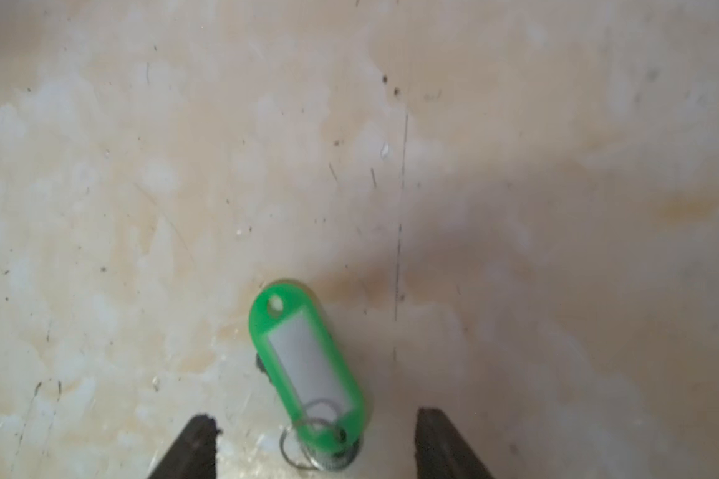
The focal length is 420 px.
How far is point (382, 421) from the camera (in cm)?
12.6
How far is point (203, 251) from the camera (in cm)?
15.0
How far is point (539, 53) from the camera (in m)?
0.12
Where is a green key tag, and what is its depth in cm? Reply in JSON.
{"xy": [308, 360], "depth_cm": 13.2}
